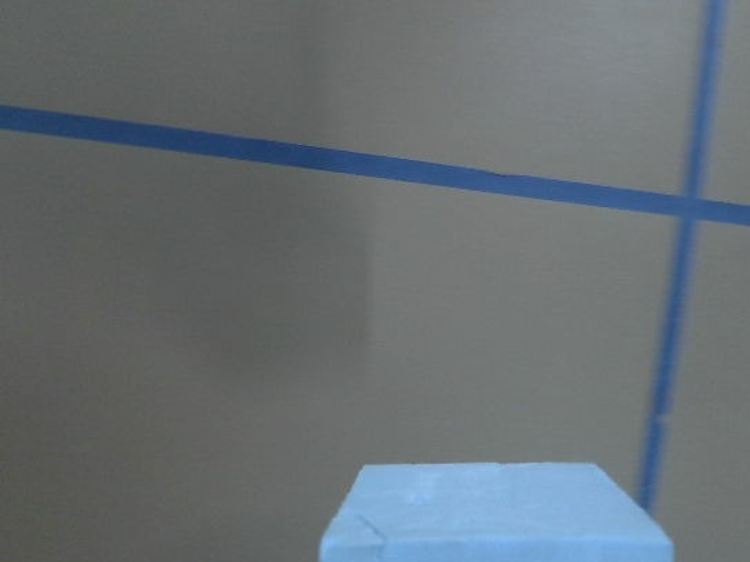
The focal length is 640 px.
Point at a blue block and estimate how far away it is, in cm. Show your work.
Position in the image: (449, 544)
Endpoints: (321, 545), (670, 545)
Size in the image = 670 - 321 = 349 px
True size ~ 6.0 cm
Distance = focal length * true size / size in the image = 640 * 6.0 / 349 = 11.0 cm
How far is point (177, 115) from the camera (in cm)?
28.0
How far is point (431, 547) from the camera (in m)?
0.110
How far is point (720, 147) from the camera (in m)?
0.312
